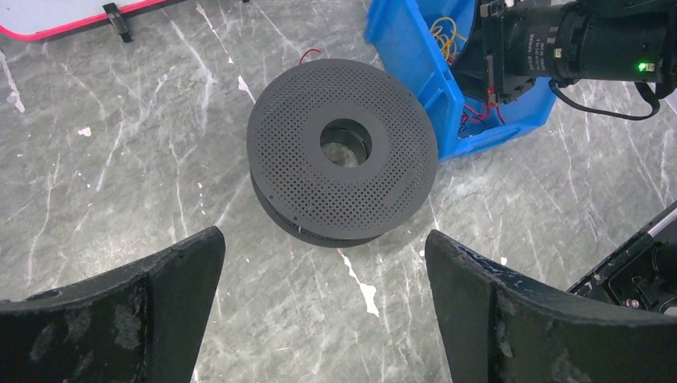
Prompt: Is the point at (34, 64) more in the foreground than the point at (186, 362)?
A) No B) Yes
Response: A) No

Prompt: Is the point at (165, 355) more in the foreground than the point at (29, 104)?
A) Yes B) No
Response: A) Yes

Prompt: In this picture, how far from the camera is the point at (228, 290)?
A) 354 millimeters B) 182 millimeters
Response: A) 354 millimeters

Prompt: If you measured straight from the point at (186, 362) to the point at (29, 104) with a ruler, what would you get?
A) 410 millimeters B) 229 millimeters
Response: A) 410 millimeters

